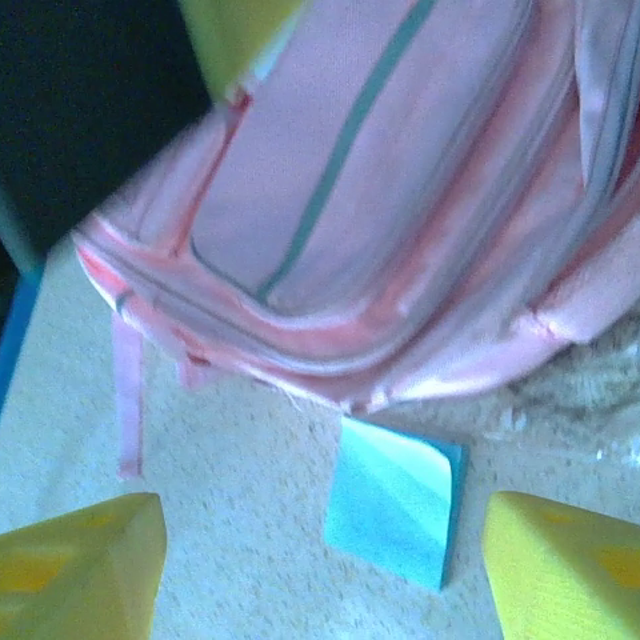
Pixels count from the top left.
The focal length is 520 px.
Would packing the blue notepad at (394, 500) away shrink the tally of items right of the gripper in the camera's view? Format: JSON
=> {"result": "yes"}
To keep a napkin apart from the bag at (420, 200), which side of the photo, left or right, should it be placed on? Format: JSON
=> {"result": "left"}
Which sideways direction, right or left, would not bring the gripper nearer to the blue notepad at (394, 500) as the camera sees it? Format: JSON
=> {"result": "left"}
